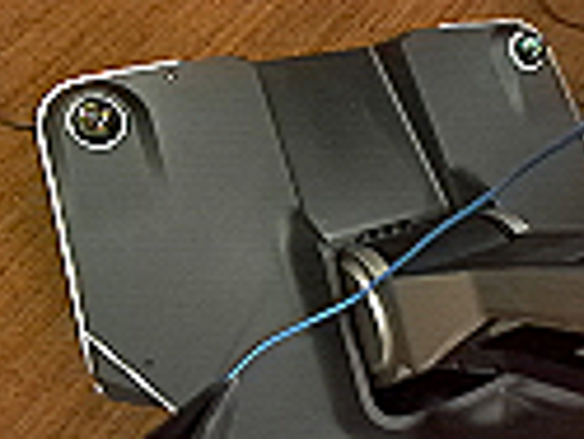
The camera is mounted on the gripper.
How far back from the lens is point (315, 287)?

Roughly 41.6 cm.

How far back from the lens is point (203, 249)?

Roughly 40.7 cm.

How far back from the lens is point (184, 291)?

Roughly 39.8 cm.

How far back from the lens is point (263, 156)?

Roughly 43.9 cm.

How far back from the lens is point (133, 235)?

Roughly 39.5 cm.

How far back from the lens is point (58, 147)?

Roughly 39.7 cm.

